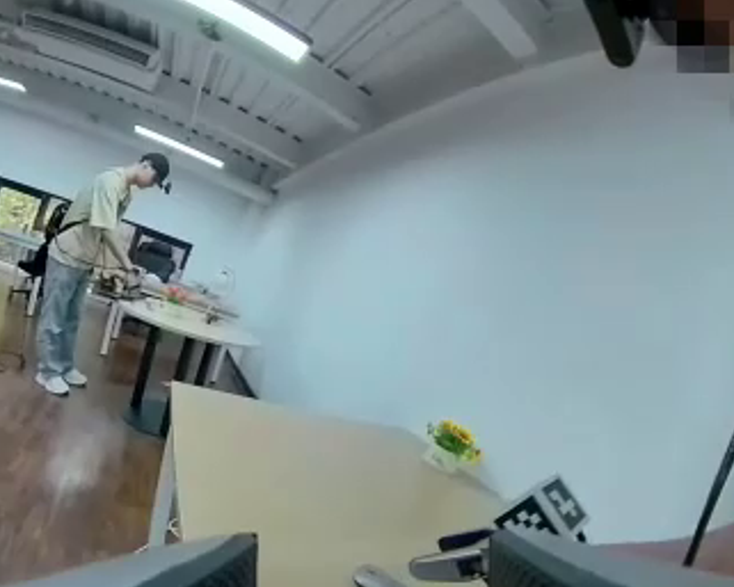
Q1. I'd like to know which is nearer the camera: the spot at (284,229) or the spot at (426,295).
A1. spot at (426,295)

Q2. Estimate depth: the spot at (433,76). In cm, please. Digits only.
A2. 246

Q3. Now determine: the spot at (600,428) or the spot at (497,197), which is farther from the camera?
A3. spot at (497,197)

Q4. How far is the spot at (321,389) from where the picture was taken (cm)? Digits only.
A4. 231

Q5. What depth would a depth sensor at the camera report for the spot at (238,457) (cm)? Digits only.
A5. 68

Q6. how far is it the spot at (284,229) to the spot at (238,457)
In cm, please. Digits only.
A6. 413

